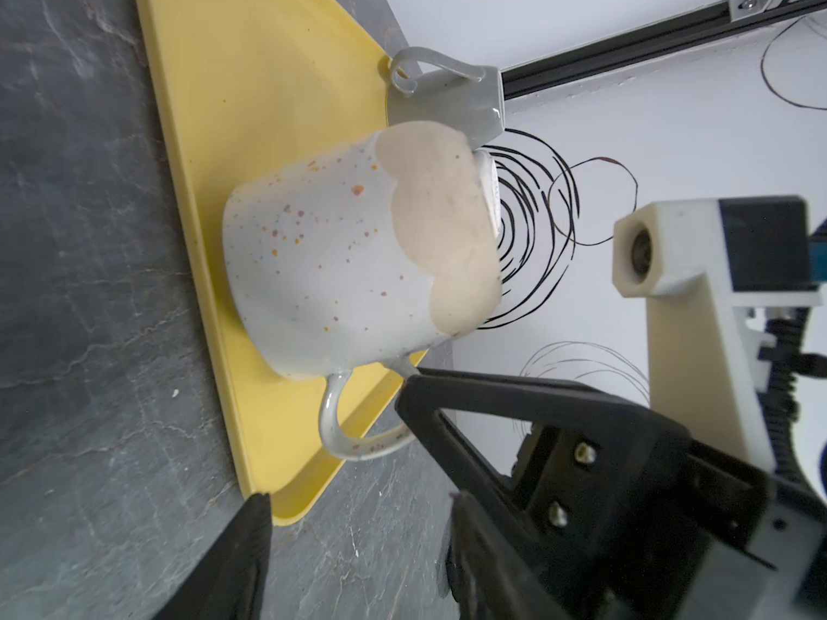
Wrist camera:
Looking at this image, is the gripper to the left of the grey mug @ (458, 95)?
A) No B) Yes
Answer: B)
Would a person carrying the yellow tray @ (265, 61) over to the grey mug @ (458, 95) have to move it toward the right or the left side of the photo?
A) left B) right
Answer: B)
In the image, to move the yellow tray @ (265, 61) to the white speckled mug @ (363, 261), is the direction down or up?
A) up B) down
Answer: B)
do the fingertips overshoot the grey mug @ (458, 95) when the gripper goes 0.2 m forward?
A) No B) Yes
Answer: A)
Is the white speckled mug @ (363, 261) farther from the camera than the yellow tray @ (265, 61)? Pick farther if so, closer if not.
A) farther B) closer
Answer: B)
In the image, does the white speckled mug @ (363, 261) appear up or down from the grey mug @ (458, 95)?
A) up B) down
Answer: B)
